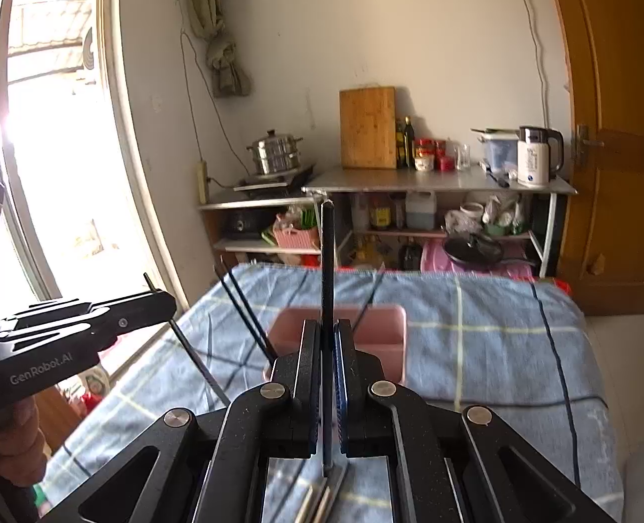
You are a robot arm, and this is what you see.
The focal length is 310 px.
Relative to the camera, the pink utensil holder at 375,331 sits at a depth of 34.9 cm.
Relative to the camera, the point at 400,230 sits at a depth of 160.3 cm.
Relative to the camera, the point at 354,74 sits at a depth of 143.3 cm.
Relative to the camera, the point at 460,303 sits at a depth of 51.7 cm.
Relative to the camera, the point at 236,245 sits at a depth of 168.0 cm.
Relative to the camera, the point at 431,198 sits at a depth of 146.9 cm.
